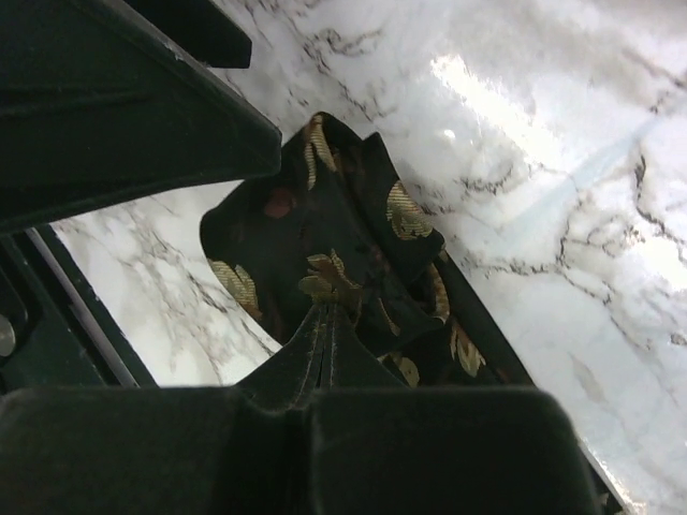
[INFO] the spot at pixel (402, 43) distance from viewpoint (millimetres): 166
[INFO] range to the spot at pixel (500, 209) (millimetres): 158
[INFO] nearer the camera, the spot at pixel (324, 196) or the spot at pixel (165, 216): spot at pixel (324, 196)
